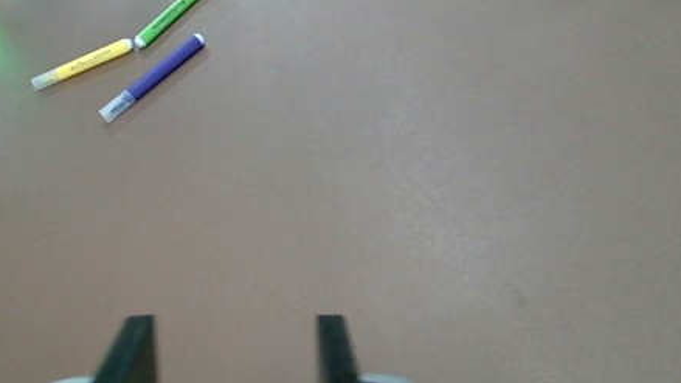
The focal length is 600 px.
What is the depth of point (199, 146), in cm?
51.3
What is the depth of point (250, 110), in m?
0.52
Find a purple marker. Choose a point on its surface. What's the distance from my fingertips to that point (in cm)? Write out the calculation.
Where the fingertips would meet: at (234, 343), depth: about 16.4 cm
Purple marker: at (143, 84), depth: about 60.5 cm
Ahead = object depth - fingertip depth = 60.5 - 16.4 = 44.1 cm
Right of the fingertips: about -12.0 cm
Down from the fingertips: about -10.0 cm
Straight-line distance = sqrt(ahead^2 + right^2 + down^2) = sqrt(44.1^2 + (-12.0)^2 + (-10.0)^2) = 46.8 cm
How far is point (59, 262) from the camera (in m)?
0.47
